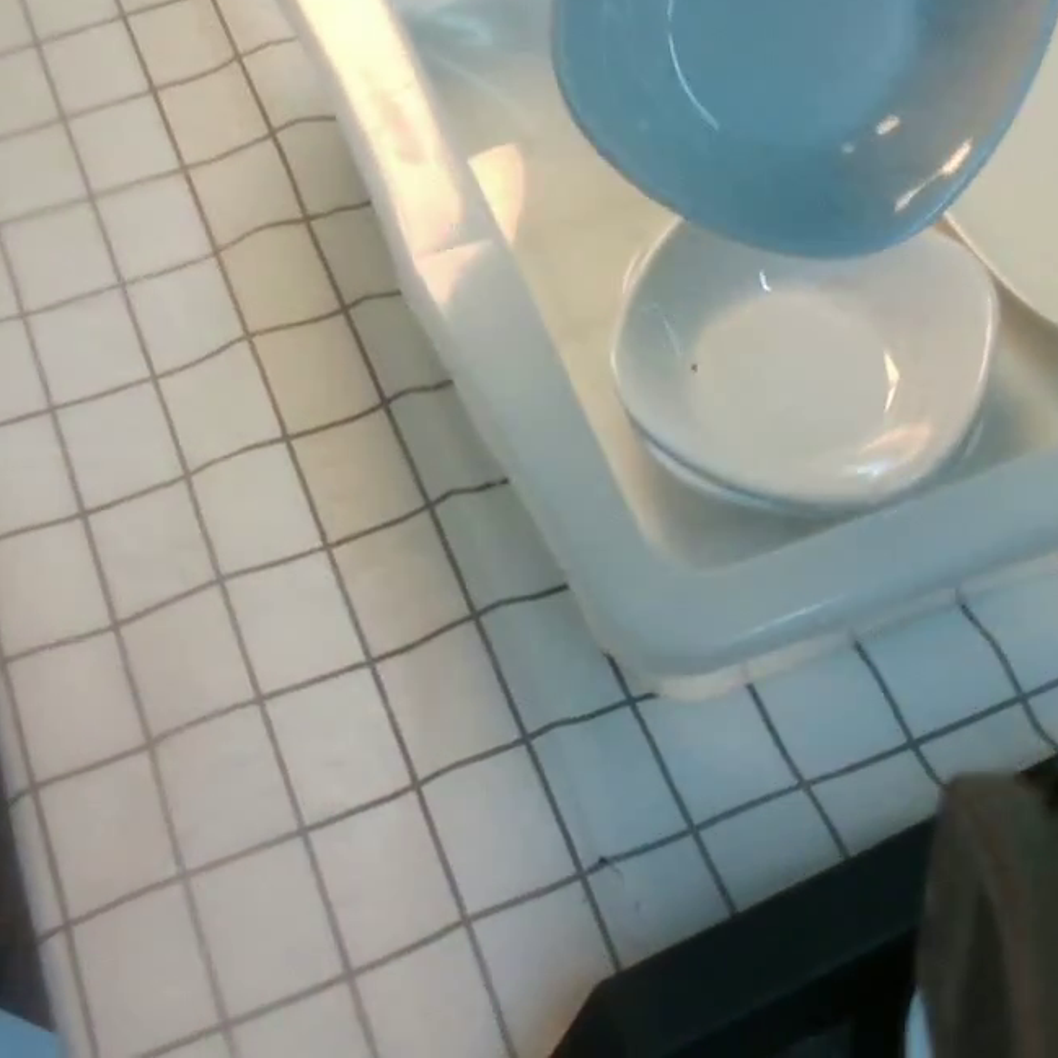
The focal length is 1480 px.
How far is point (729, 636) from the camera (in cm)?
35.5
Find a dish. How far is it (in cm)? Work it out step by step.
Pixel: (802, 25)
Edges: (556, 70), (1034, 70)
Size in the image = 1034 - 556 = 478 px
Actual size ~ 13.3 cm
Distance from the camera = focal length * actual size / size in the image = 1480 * 13.3 / 478 = 41.2 cm
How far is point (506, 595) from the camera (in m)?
0.512
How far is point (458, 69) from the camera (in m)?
0.622
